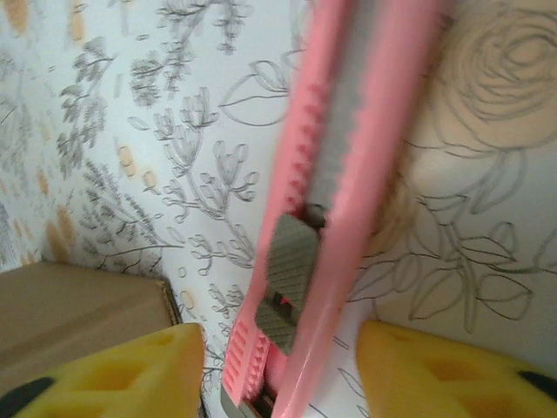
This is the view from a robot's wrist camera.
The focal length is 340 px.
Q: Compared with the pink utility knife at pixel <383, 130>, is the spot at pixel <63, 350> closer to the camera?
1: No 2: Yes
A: 1
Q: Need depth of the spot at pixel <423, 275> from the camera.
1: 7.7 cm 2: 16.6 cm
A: 1
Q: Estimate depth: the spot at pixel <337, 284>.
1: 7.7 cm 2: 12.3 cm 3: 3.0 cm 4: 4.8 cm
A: 1
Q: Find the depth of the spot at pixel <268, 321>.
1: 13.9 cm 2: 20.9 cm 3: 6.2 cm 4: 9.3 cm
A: 4
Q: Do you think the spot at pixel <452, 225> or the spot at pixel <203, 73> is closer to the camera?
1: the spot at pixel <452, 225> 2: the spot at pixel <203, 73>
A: 1
